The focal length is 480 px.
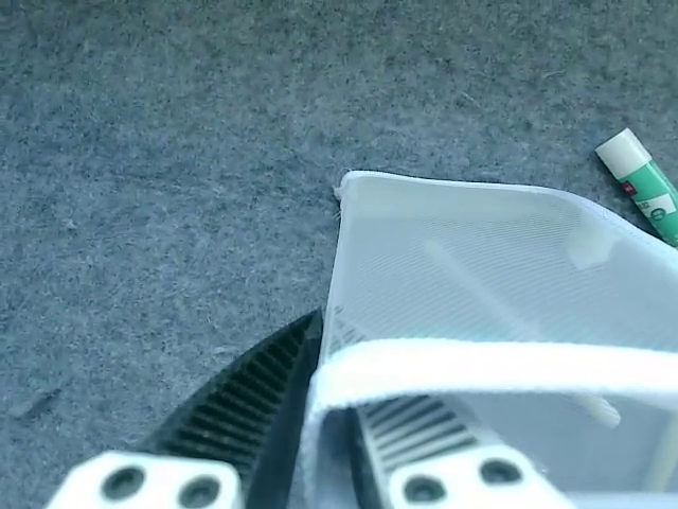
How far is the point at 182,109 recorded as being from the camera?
0.296m

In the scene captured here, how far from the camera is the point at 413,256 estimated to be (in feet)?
0.865

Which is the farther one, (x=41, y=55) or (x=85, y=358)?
(x=41, y=55)

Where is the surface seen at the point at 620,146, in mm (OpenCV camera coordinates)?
(156, -59, 265)

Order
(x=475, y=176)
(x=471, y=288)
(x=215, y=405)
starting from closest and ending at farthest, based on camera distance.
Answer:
(x=215, y=405)
(x=471, y=288)
(x=475, y=176)

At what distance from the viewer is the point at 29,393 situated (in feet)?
0.916

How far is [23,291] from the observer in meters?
0.287

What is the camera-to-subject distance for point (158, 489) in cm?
7.2

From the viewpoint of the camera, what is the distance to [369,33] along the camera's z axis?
29.7 centimetres

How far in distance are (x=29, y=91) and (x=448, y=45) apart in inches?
10.41

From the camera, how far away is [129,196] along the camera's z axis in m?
0.291

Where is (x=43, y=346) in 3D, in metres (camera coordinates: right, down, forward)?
(-0.173, 0.054, 0.282)

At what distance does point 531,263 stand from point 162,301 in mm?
212

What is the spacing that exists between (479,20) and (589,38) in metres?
0.067

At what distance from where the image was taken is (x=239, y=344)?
27.8 cm

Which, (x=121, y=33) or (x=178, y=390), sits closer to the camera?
(x=178, y=390)

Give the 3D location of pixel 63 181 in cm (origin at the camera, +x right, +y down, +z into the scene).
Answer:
(-16.9, -4.4, 29.4)

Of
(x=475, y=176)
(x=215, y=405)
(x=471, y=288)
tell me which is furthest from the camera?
(x=475, y=176)

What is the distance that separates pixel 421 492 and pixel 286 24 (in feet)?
0.957

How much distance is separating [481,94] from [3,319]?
0.316m

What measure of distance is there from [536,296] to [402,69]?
0.156 metres

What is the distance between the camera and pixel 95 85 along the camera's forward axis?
11.84 inches

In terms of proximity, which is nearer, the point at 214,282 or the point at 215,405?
the point at 215,405
